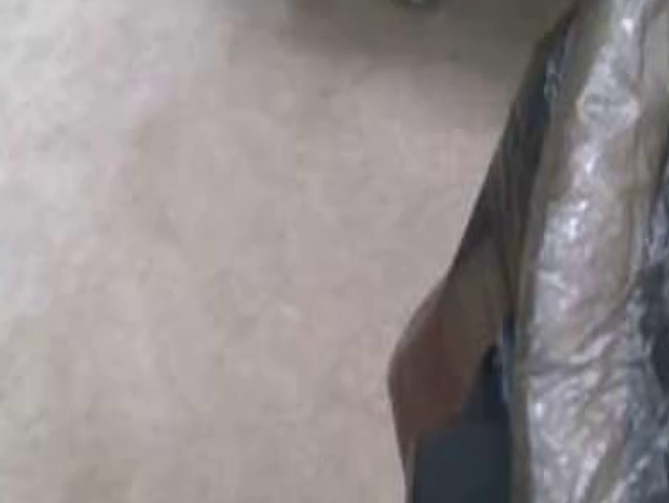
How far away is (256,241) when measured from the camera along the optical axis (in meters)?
0.671

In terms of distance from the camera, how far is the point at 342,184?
677 millimetres

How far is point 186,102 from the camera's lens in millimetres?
766

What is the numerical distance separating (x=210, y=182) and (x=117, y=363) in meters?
0.141

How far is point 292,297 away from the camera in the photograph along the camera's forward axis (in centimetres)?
63.5

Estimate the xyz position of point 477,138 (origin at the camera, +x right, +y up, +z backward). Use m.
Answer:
(0.118, 0.069, -0.686)

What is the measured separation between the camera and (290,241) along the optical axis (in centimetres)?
66.4

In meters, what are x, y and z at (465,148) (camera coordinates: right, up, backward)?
(0.106, 0.061, -0.673)

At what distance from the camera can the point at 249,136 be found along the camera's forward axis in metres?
0.734

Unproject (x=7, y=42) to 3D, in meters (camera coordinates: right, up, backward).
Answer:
(-0.294, 0.141, -0.836)

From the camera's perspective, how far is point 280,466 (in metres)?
0.566

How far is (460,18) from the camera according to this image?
752 mm

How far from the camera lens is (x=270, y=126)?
735mm

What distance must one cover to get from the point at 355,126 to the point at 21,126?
29.4 centimetres
